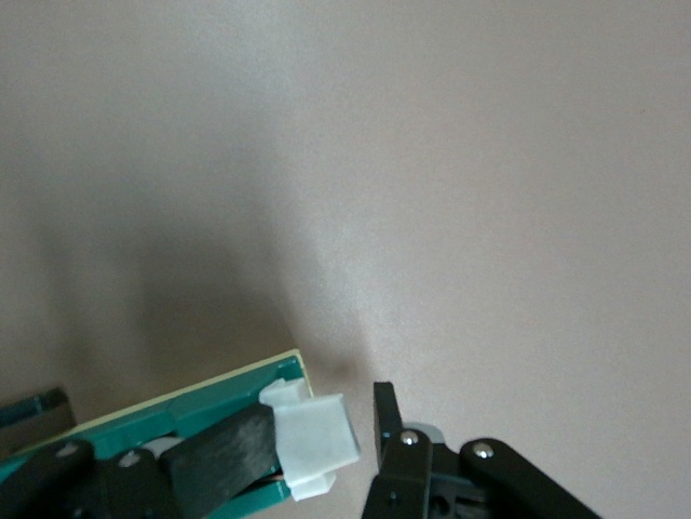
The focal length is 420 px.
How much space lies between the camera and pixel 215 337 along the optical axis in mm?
189

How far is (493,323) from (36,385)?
0.211 metres

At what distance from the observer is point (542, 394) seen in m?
0.212

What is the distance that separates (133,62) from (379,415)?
0.615ft

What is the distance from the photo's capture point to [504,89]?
21.8 cm

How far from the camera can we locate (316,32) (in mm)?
205

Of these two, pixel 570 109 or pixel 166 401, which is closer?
pixel 166 401

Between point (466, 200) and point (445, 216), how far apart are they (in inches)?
0.57

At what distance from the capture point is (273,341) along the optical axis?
0.633 feet

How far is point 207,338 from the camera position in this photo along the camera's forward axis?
0.188 metres

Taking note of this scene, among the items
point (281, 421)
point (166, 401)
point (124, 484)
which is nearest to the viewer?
point (124, 484)

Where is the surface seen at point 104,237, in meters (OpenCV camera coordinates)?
(-0.109, -0.011, 0.184)

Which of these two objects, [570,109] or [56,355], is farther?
[570,109]

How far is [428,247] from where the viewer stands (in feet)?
0.680

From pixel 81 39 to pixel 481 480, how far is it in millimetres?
234

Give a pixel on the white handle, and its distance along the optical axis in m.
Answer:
(313, 433), 0.141 m

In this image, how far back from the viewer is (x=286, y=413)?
142 millimetres

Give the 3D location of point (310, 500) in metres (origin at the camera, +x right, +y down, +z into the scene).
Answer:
(-0.018, 0.110, 0.191)
